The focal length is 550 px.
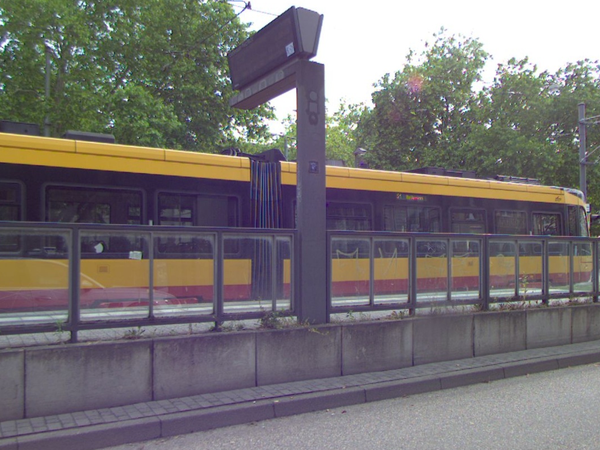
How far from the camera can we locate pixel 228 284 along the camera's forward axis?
11465mm

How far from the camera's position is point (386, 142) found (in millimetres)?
53428

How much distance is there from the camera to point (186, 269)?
11.0 metres

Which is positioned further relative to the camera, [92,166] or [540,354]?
[92,166]

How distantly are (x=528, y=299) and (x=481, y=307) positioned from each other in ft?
3.83

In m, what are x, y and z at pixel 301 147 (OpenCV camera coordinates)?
(0.01, -0.76, 5.71)

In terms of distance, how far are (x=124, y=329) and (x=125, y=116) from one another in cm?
2256

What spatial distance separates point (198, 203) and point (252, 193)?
2279 millimetres

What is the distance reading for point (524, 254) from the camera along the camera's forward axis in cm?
1669

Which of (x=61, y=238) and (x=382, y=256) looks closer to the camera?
(x=61, y=238)

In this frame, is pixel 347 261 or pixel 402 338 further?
pixel 347 261

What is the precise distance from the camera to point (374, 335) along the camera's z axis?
5965mm

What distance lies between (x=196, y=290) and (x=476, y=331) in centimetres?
604

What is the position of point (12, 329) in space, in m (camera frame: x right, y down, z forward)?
(-2.24, 0.78, 4.22)

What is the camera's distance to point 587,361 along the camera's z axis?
7.03m

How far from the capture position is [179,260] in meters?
10.9

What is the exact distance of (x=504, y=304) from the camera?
24.0 feet

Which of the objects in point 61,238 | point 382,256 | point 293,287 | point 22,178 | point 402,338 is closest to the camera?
point 61,238

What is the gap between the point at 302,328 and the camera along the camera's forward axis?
5480 millimetres

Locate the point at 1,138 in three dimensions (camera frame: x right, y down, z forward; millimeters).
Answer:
(-5089, -1409, 9368)

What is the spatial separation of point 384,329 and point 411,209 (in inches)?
473

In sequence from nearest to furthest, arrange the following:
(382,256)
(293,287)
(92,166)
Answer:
1. (293,287)
2. (92,166)
3. (382,256)

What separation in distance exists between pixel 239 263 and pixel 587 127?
43427 mm
